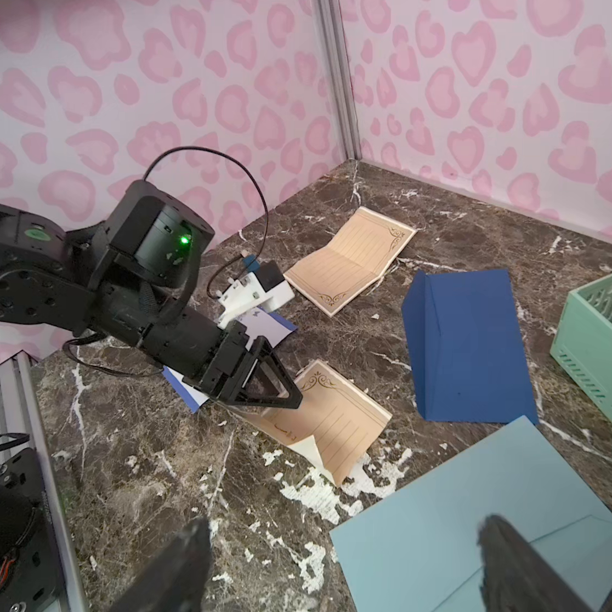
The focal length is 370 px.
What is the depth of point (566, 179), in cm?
53.6
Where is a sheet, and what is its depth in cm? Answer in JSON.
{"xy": [334, 273], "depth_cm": 57.3}
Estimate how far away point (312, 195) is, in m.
0.748
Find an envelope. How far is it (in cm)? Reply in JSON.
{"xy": [408, 549], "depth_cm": 32.1}
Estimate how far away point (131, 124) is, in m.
0.575
